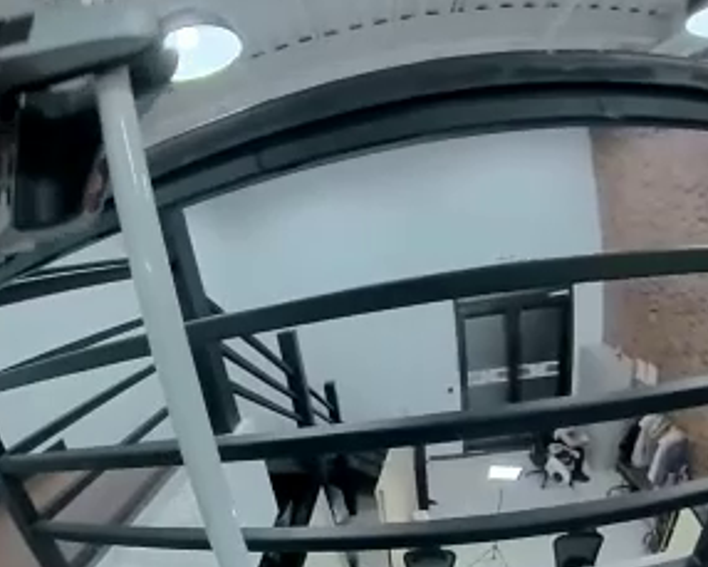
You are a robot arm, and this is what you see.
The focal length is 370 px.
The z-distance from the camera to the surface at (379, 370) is five hundred ninety-eight centimetres.
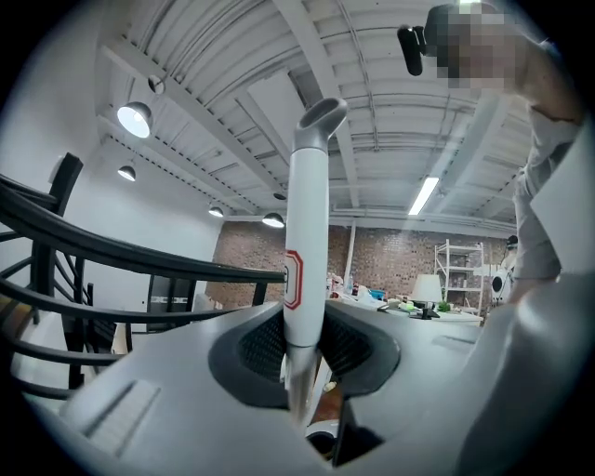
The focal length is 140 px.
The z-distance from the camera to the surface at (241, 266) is four hundred ninety-eight centimetres.
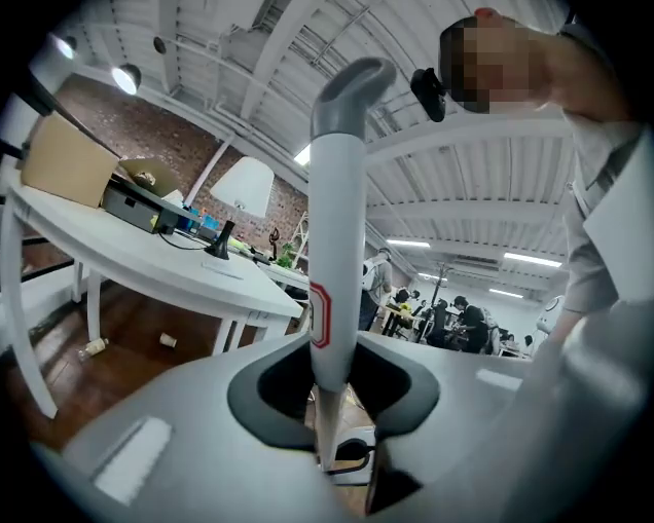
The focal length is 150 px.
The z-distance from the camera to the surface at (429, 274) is five hundred three centimetres.
